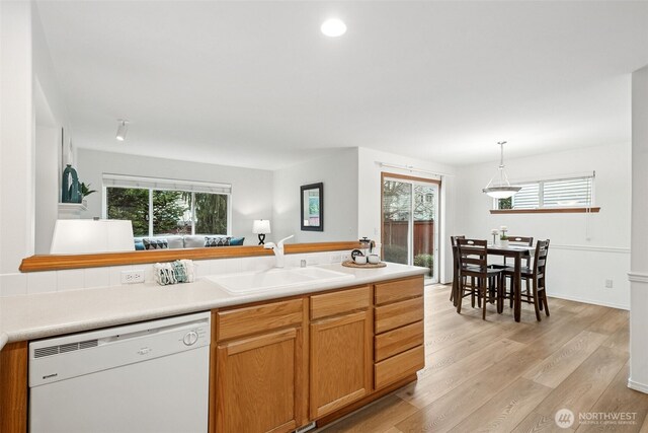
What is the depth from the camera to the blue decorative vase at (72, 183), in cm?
237.7
